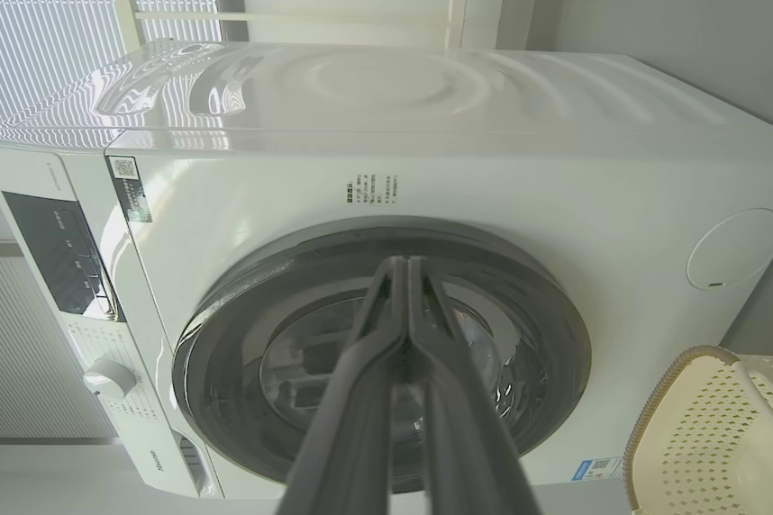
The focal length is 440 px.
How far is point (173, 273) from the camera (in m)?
0.42
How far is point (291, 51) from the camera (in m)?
0.64
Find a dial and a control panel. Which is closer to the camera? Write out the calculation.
Dial: pixel (109, 377), depth: about 49.0 cm
Control panel: pixel (62, 254), depth: about 42.1 cm
Depths: 42.1 < 49.0
Closer: control panel
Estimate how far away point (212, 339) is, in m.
0.43
